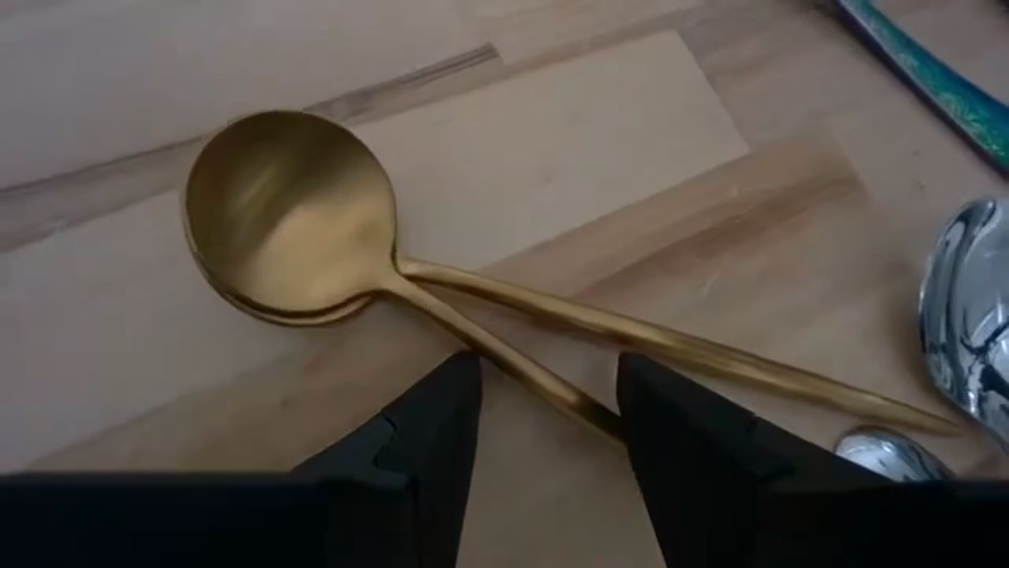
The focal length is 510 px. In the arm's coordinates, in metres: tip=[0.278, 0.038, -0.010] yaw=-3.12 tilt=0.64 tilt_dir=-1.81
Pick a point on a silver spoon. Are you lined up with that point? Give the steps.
Silver spoon: pixel (965, 286)
Going straight down, the gripper lands at: (553, 378)
Error right in the image: about 0.100 m
Error up in the image: about 0.022 m
Image right, in the arm's axes = (cos(yaw), sin(yaw)) = (cos(-3.12), sin(-3.12)) = (-1.000, -0.022)
Image up, in the arm's axes = (-sin(yaw), cos(yaw)) = (0.022, -1.000)
Move = error right * image right + error up * image up = 0.100 * (-1.000, -0.022) + 0.022 * (0.022, -1.000) = (-0.100, -0.024) m
Target = tip + move = (0.278, 0.038) + (-0.100, -0.024) = (0.178, 0.014) m
Distance to move = sqrt((-0.100)^2 + (-0.024)^2) = 0.103 m
Lined up (within 0.02 m)? 0.103 >= 0.02, so no
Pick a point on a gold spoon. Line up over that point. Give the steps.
Gold spoon: pixel (289, 190)
Going straight down, the gripper lands at: (553, 378)
Error right in the image: about -0.056 m
Error up in the image: about 0.035 m
Image right, in the arm's axes = (cos(yaw), sin(yaw)) = (cos(-3.12), sin(-3.12)) = (-1.000, -0.022)
Image up, in the arm's axes = (-sin(yaw), cos(yaw)) = (0.022, -1.000)
Move = error right * image right + error up * image up = -0.056 * (-1.000, -0.022) + 0.035 * (0.022, -1.000) = (0.057, -0.034) m
Target = tip + move = (0.278, 0.038) + (0.057, -0.034) = (0.335, 0.004) m
Distance to move = sqrt(0.057^2 + (-0.034)^2) = 0.066 m
Lined up before moving (within 0.02 m)? 0.066 >= 0.02, so no
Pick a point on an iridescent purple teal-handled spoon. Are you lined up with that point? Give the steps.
Iridescent purple teal-handled spoon: pixel (971, 111)
Going straight down, the gripper lands at: (553, 378)
Error right in the image: about 0.127 m
Error up in the image: about 0.078 m
Image right, in the arm's axes = (cos(yaw), sin(yaw)) = (cos(-3.12), sin(-3.12)) = (-1.000, -0.022)
Image up, in the arm's axes = (-sin(yaw), cos(yaw)) = (0.022, -1.000)
Move = error right * image right + error up * image up = 0.127 * (-1.000, -0.022) + 0.078 * (0.022, -1.000) = (-0.125, -0.081) m
Target = tip + move = (0.278, 0.038) + (-0.125, -0.081) = (0.153, -0.043) m
Distance to move = sqrt((-0.125)^2 + (-0.081)^2) = 0.149 m
Lined up (within 0.02 m)? 0.149 >= 0.02, so no
